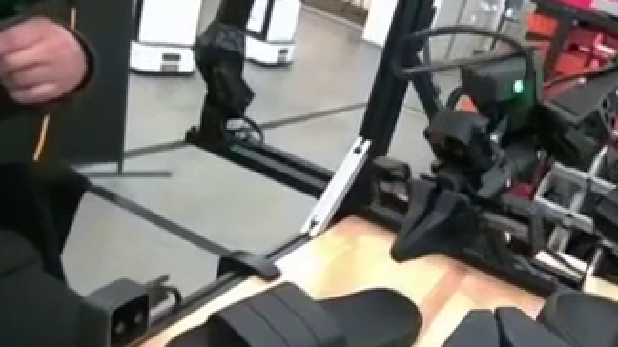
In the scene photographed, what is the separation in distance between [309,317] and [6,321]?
451 millimetres

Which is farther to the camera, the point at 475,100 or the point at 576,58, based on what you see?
the point at 576,58

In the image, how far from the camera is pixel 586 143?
0.576 m

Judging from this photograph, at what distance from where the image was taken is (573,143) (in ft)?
1.902

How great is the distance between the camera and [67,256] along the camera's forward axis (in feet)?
6.660

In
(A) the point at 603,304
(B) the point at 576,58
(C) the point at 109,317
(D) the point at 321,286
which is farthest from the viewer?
(B) the point at 576,58

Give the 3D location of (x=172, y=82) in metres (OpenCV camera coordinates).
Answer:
(-0.765, -0.519, 3.881)

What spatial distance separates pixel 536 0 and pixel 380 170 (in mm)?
2026

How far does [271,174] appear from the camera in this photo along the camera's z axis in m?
0.874

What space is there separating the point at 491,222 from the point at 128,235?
1833mm

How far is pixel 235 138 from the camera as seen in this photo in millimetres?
918

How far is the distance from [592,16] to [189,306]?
199.2cm

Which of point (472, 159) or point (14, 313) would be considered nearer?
point (472, 159)

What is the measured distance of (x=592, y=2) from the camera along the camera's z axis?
2.077m

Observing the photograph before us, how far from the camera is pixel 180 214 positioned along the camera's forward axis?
2.416 m

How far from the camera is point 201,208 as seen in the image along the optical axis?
2502 mm

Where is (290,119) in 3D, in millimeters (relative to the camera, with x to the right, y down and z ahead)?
(-80, -295, 3534)

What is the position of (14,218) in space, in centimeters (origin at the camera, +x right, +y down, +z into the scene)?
(-39.5, 6.5, 93.3)

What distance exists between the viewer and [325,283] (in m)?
0.652

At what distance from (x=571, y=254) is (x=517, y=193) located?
0.268 metres

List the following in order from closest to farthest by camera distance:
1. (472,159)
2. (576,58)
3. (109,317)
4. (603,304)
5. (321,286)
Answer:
(603,304) < (109,317) < (472,159) < (321,286) < (576,58)

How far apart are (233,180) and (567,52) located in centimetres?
150.7

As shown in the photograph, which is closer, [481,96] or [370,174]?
[481,96]
